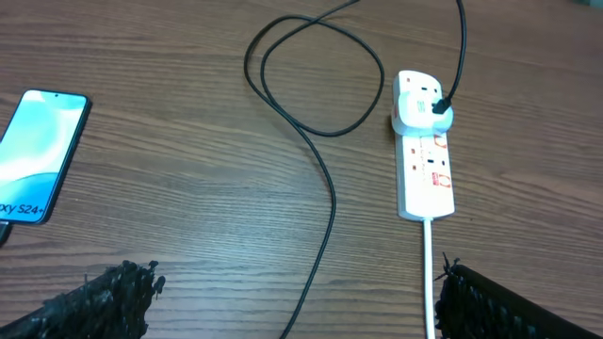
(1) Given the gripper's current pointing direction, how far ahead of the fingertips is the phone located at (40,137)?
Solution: About 10.1 inches.
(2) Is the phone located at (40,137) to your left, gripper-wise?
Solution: yes
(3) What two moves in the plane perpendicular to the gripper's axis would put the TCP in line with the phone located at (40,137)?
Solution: 11.8 inches to the left, then 1.6 inches down.
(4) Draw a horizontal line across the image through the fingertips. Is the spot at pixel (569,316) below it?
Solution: Yes.
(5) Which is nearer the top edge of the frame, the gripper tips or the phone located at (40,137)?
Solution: The phone located at (40,137).
